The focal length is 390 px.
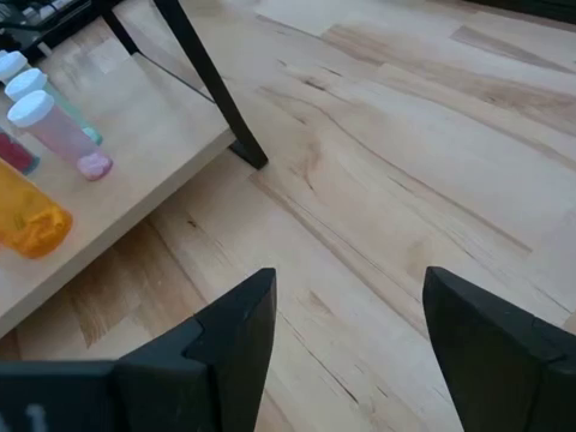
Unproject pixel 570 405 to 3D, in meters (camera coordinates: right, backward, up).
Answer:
(0.038, -0.050, -0.026)

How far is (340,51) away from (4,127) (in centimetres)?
43.5

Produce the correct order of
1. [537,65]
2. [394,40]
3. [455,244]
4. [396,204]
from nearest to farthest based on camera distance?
[455,244], [396,204], [537,65], [394,40]

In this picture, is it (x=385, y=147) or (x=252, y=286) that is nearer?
(x=252, y=286)

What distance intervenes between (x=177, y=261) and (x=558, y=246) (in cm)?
23.0

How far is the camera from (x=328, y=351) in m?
0.203

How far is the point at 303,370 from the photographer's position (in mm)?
202

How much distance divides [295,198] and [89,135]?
0.567ft

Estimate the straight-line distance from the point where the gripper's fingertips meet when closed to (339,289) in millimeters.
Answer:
115

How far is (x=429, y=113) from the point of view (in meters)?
0.271

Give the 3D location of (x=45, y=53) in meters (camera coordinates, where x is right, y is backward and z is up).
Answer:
(-0.375, -0.626, 0.252)

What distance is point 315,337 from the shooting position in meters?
0.209

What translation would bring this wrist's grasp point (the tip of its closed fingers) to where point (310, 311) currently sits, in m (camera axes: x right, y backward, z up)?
(-0.005, -0.110, -0.034)

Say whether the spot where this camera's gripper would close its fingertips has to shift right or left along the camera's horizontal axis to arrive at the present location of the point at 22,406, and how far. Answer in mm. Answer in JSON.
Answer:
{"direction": "left", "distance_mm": 43}

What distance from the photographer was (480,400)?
0.074 m

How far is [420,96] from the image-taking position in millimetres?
283

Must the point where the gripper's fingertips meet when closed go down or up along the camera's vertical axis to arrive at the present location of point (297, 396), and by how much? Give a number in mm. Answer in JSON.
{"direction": "down", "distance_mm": 71}

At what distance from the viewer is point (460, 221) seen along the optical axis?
0.217m

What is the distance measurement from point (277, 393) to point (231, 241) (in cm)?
10.5

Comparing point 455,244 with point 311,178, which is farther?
point 311,178

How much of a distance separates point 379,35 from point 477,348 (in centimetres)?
33.2

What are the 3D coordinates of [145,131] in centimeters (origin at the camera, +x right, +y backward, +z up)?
(-10.8, -30.5, 6.4)

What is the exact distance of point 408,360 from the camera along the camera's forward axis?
7.31 inches

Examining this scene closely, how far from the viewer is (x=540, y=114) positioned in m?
0.238

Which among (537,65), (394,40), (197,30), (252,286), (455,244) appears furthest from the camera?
(197,30)

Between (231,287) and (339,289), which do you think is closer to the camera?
(339,289)

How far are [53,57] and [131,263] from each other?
0.479 m
